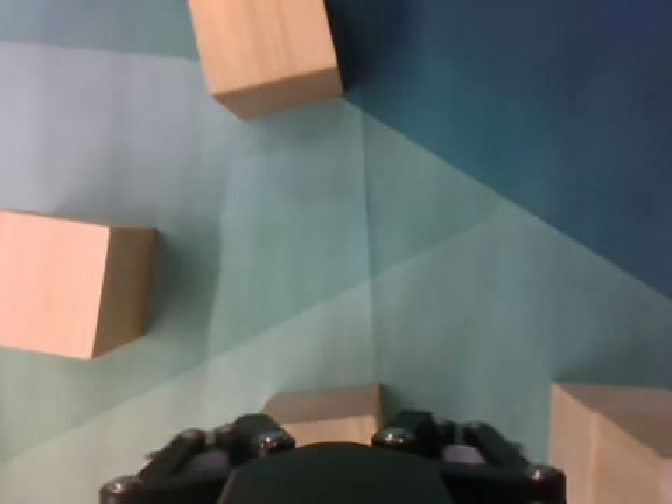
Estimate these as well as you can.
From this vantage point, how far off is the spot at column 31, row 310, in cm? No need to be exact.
29 centimeters.
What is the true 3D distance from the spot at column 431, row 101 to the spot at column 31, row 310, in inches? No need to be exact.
9 inches.
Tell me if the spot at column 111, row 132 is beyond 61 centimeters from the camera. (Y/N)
N.
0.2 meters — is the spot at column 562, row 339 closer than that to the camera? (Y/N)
N.
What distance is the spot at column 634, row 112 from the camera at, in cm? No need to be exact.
32 centimeters.
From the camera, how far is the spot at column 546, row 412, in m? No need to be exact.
0.33 meters.
